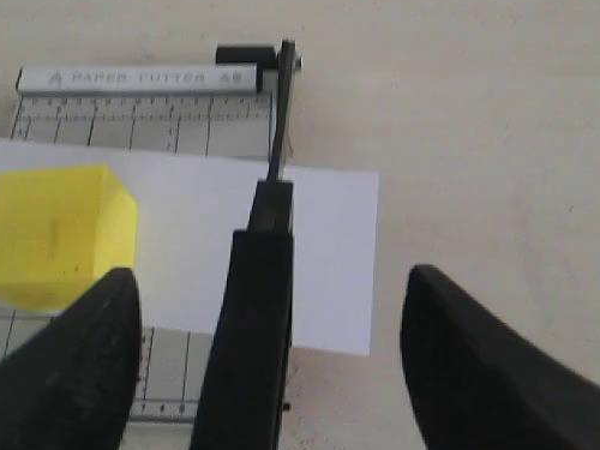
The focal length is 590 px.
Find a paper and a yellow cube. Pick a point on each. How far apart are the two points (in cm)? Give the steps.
Paper: at (195, 199), depth ≈ 35.7 cm
Yellow cube: at (58, 228), depth ≈ 29.0 cm
Gap in the image plane ≈ 5.8 cm
Depth gap = 35.7 - 29.0 = 6.7 cm
Straight-line distance = √(gap in the image plane² + depth gap²) = √(5.8² + 6.7²) = 8.9 cm
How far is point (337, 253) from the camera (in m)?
0.333
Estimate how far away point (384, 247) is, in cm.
37.0
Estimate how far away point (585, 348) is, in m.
0.332
